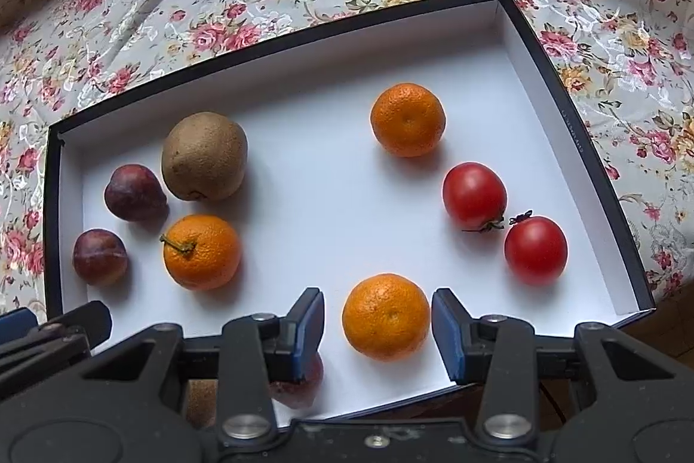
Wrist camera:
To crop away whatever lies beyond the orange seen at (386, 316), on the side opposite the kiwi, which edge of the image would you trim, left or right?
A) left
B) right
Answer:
B
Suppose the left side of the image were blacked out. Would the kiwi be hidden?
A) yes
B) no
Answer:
A
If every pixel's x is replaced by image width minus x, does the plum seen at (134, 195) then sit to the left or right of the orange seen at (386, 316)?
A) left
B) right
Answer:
B
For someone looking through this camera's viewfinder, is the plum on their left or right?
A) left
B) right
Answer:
A
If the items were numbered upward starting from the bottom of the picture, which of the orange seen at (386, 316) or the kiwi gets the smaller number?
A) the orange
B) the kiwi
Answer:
A
